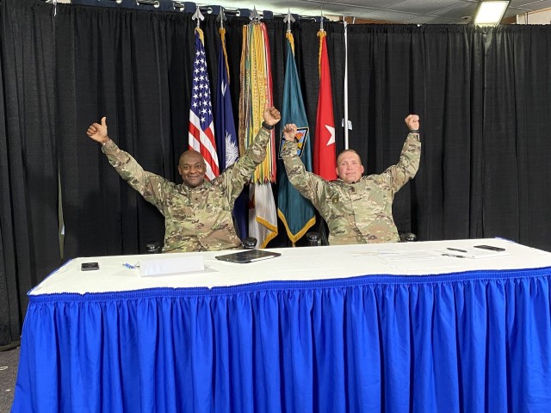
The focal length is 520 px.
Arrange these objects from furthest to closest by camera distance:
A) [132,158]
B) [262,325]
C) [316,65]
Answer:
1. [316,65]
2. [132,158]
3. [262,325]

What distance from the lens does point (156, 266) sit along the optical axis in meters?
2.00

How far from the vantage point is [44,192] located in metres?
3.36

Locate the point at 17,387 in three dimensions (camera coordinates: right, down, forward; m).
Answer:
(-0.90, 0.63, 1.81)

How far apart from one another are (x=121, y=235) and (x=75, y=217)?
1.09ft

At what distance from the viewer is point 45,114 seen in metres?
3.34

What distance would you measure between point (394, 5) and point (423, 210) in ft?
5.68

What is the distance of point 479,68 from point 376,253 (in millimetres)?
2828

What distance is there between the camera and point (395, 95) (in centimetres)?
431

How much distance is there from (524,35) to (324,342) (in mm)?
3797

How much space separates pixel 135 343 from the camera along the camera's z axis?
70.8 inches

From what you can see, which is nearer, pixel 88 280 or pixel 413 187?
pixel 88 280

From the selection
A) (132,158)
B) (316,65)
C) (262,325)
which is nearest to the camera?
(262,325)

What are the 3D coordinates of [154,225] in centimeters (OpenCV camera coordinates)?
(-86, 14, 369)

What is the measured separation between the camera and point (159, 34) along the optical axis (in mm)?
3656

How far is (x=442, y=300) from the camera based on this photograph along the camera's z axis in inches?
74.1

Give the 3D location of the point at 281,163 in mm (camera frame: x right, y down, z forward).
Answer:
(48, -326, 3891)

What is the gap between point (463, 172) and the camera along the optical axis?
14.6ft

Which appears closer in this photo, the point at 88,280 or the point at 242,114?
the point at 88,280

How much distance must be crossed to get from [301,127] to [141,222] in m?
1.36

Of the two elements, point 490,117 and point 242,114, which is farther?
point 490,117

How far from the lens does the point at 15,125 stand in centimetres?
321

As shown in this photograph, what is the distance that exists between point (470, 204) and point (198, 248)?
2503 mm
